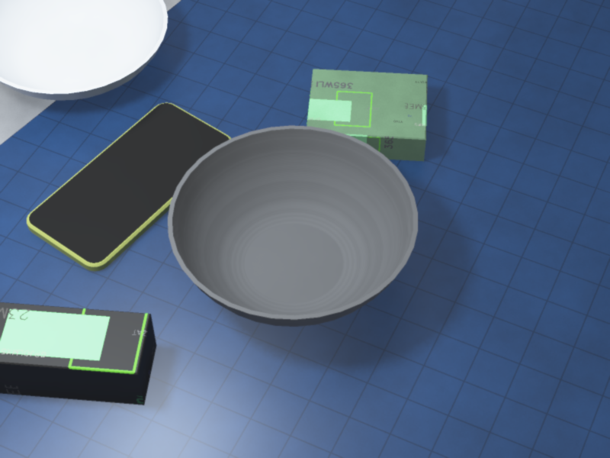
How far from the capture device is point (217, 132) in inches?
35.93

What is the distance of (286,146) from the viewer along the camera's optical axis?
85.8cm

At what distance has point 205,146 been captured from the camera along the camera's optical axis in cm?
90.4

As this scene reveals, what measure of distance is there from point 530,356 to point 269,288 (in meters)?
0.180

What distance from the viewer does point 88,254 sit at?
0.840m

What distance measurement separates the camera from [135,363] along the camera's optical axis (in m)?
0.748

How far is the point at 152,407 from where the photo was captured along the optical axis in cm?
77.3

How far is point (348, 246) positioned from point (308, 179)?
5.8 centimetres

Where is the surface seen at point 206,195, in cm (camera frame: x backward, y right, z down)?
(-84.0, -6.8, -2.3)

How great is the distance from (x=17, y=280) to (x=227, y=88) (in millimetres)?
233

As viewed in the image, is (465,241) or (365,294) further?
(465,241)

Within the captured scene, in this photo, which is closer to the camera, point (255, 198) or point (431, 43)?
point (255, 198)

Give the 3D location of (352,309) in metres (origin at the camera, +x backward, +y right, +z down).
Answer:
(-0.762, 0.030, 0.051)

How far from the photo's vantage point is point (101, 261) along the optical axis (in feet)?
2.744

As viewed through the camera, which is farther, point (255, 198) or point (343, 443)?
point (255, 198)

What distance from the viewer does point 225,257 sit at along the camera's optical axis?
0.838 meters

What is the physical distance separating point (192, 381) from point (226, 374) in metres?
0.023
